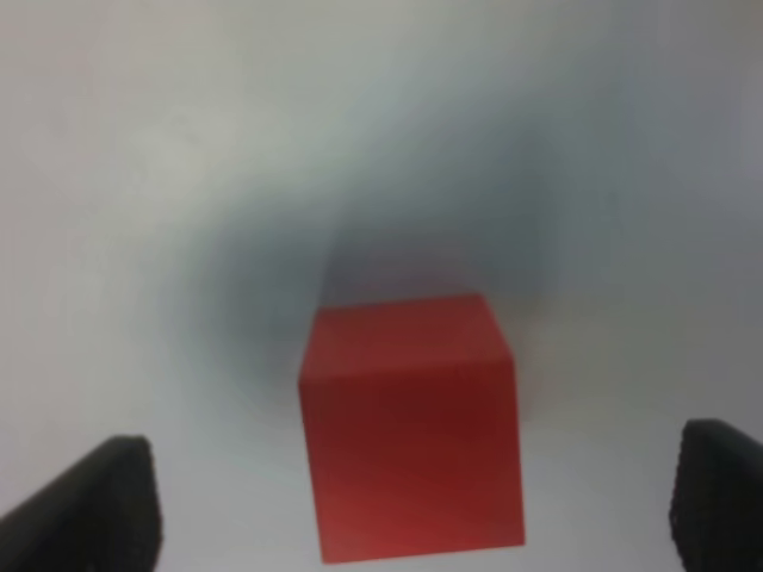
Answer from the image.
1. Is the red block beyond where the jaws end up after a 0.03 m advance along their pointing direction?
no
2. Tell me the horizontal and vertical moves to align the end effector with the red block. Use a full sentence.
The sideways and vertical offset from the gripper's axis to the red block is 0.002 m to the right and 0.007 m up.
